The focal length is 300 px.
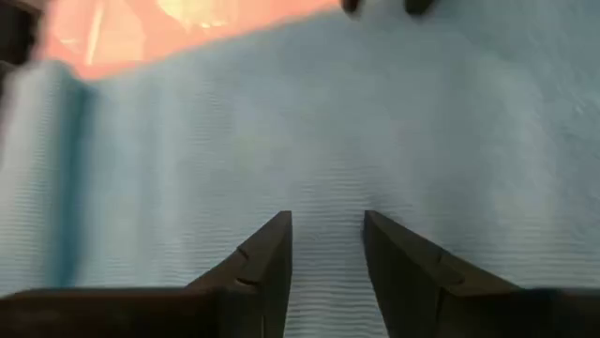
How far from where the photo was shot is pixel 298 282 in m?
0.123

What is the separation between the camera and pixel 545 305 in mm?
37

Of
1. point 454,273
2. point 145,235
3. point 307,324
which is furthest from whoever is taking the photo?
point 145,235

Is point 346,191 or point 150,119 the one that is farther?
point 150,119

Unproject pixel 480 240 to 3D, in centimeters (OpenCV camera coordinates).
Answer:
(6.3, 2.4, 10.5)

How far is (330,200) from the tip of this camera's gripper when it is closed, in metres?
0.019

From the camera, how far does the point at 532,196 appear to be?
10.3 cm

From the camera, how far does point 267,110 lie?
0.147 m

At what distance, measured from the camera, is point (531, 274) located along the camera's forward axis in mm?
99

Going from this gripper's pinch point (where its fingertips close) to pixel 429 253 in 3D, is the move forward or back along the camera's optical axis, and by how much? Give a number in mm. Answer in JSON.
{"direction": "back", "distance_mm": 36}

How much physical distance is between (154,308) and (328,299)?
94 mm

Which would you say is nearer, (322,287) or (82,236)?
(322,287)

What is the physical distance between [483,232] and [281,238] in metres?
0.073

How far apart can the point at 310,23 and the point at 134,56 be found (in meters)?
0.115

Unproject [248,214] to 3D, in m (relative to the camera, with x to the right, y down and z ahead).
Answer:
(-0.024, 0.020, 0.138)

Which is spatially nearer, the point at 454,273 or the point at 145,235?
the point at 454,273

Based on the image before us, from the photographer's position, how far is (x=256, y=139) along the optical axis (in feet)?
0.478

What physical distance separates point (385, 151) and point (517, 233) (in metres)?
0.053

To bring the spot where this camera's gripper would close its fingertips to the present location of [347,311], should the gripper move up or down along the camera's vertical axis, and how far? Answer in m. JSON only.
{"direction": "down", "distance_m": 0.035}

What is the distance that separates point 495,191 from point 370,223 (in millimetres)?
49

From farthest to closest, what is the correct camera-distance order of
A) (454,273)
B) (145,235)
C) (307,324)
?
(145,235) → (307,324) → (454,273)

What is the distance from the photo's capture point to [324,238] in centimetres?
12.4

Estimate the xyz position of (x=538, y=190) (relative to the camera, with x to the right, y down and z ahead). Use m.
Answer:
(0.082, 0.007, 0.103)

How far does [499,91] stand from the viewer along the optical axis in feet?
0.377

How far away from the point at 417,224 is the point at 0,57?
0.287 m

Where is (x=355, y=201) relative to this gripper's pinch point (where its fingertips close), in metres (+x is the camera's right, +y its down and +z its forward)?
(0.012, -0.006, 0.014)

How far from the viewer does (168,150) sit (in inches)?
6.40
